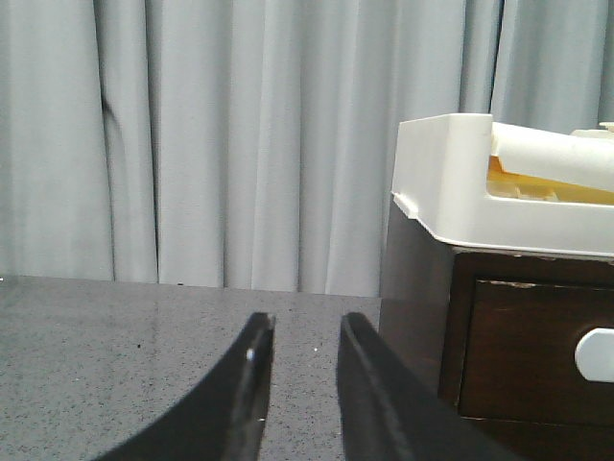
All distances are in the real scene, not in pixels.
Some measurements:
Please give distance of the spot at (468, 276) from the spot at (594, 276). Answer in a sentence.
The distance from the spot at (468, 276) to the spot at (594, 276) is 65 mm.

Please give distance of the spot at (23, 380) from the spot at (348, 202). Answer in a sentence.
The distance from the spot at (23, 380) to the spot at (348, 202) is 490 mm.

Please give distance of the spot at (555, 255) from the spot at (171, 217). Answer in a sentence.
The distance from the spot at (555, 255) to the spot at (171, 217) is 621 mm.

